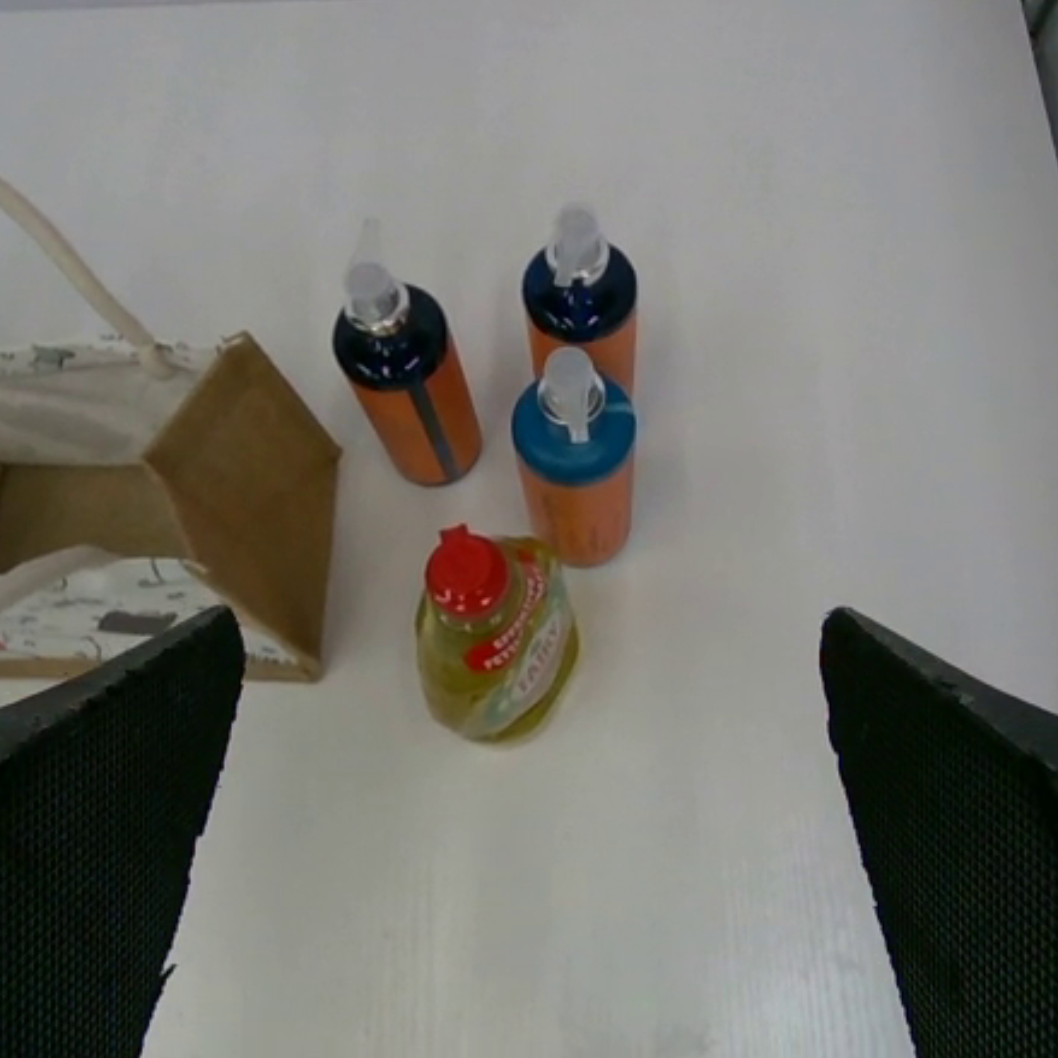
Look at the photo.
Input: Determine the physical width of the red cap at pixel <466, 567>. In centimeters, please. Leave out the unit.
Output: 2.8
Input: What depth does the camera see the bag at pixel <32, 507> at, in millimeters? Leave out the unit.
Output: 556
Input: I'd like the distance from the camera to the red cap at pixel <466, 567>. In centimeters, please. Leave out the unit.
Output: 32.8
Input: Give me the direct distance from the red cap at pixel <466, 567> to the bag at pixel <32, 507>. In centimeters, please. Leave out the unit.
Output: 36.0
